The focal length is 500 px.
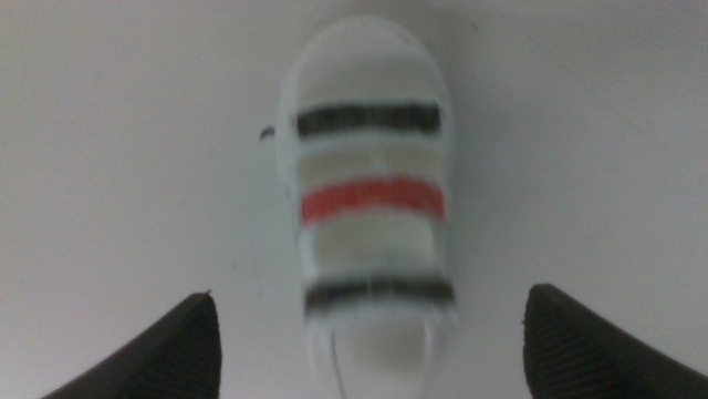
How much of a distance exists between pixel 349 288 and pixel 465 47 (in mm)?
87

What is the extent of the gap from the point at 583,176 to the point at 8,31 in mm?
198

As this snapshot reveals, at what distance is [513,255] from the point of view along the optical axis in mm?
181

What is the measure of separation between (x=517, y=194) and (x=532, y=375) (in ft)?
0.249

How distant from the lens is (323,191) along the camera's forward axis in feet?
0.476

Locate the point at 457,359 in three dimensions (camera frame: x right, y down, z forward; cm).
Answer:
(3.9, 6.0, 18.8)

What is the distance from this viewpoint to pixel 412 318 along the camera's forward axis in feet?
0.609

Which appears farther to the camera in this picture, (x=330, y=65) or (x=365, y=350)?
(x=365, y=350)

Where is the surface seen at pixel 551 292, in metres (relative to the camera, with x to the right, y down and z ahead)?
(0.044, 0.021, 0.112)

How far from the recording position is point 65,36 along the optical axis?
0.163m

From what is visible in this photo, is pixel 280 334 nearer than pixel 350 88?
No

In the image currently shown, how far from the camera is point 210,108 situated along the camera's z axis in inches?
6.64

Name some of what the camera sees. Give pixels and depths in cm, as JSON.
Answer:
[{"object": "shoe", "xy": [371, 200], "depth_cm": 14.3}]

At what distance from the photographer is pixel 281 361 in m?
0.189

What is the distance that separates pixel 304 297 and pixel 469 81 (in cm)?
8.9

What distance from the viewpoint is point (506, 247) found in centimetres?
18.0

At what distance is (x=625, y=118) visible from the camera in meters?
0.172

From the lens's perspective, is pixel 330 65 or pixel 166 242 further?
pixel 166 242
